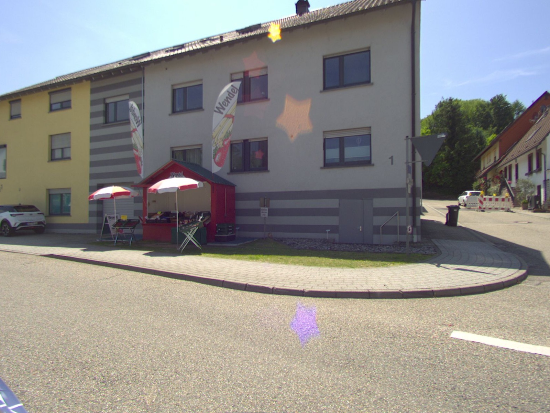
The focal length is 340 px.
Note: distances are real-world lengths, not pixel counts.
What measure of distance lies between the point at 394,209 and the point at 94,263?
30.3ft

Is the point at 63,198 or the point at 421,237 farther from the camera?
the point at 63,198

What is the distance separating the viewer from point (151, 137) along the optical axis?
1561 centimetres

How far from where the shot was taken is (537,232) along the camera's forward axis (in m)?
14.2

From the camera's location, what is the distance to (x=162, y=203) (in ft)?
46.9

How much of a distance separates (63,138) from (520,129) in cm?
4392

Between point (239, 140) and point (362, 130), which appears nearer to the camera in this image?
point (362, 130)

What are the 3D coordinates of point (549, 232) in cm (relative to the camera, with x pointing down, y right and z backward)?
(100, 1100, -1429)

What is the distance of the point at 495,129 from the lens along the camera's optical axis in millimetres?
76748

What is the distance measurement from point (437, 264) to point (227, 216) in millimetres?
7438

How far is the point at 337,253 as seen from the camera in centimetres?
915

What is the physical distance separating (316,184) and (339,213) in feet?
4.38

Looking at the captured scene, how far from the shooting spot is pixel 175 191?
10.1 m

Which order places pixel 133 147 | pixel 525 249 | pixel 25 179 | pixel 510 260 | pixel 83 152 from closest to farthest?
pixel 510 260
pixel 525 249
pixel 133 147
pixel 83 152
pixel 25 179

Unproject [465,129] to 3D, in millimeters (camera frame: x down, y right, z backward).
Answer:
(-11803, 30093, -55566)

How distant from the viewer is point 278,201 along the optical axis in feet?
43.1

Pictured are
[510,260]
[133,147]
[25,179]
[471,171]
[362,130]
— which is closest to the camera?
[510,260]

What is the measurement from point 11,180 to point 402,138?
21209 millimetres

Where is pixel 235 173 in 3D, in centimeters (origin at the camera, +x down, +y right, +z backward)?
(-129, -159, -1390)

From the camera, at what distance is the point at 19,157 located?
19.2m

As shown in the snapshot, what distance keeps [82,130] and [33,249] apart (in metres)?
7.43

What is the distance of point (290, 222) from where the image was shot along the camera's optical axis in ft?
42.5

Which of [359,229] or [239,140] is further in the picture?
[239,140]
